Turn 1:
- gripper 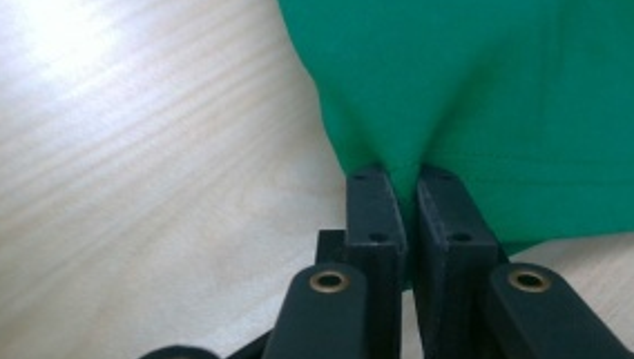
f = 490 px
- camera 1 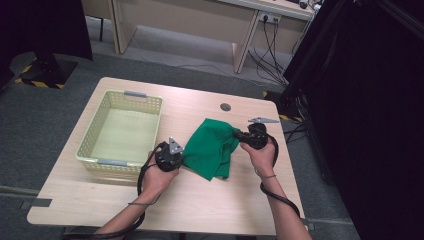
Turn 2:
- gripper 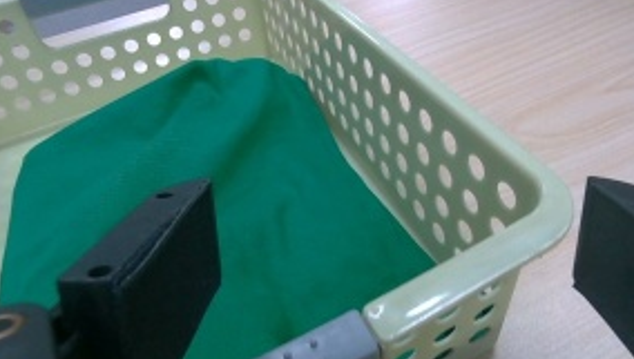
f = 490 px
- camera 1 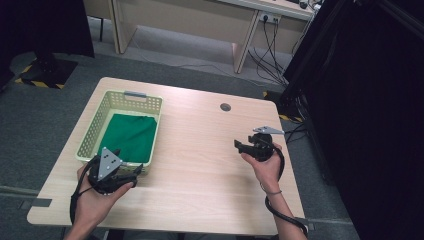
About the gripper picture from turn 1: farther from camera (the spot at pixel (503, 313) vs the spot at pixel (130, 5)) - the spot at pixel (130, 5)
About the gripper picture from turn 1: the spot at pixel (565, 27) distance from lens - 6.4 in
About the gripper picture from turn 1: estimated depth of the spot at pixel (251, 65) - 7.0 in
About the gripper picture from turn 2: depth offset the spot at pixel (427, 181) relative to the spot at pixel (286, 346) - 3.4 in
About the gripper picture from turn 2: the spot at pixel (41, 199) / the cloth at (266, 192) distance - 4.4 in
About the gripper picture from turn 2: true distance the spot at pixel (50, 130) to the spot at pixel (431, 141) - 10.5 in
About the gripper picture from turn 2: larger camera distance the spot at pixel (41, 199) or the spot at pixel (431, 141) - the spot at pixel (41, 199)
